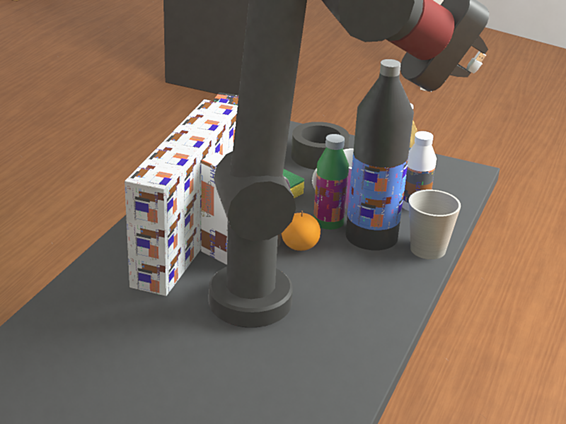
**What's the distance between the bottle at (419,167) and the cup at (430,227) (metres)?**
Close to 0.16 m.

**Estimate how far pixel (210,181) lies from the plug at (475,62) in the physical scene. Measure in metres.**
About 0.44 m, straight-line.

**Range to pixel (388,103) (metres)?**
1.45 m or so.

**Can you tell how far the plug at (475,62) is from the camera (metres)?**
The plug at (475,62) sits about 1.31 m away.

